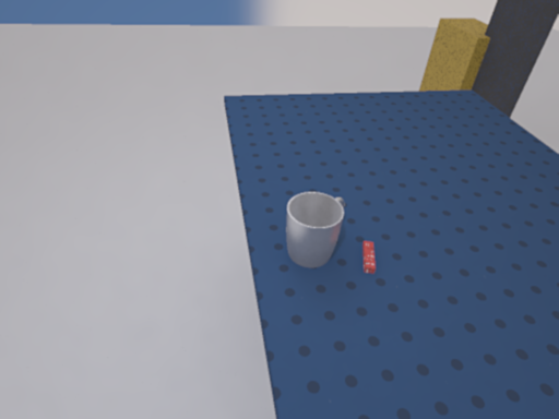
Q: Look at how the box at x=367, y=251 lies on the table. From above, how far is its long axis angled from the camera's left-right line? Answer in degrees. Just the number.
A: 83
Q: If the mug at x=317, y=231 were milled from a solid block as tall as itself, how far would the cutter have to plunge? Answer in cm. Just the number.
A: 9.1
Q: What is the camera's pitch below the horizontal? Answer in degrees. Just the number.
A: 40
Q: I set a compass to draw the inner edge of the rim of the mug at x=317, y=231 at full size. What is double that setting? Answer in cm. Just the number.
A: 8.7
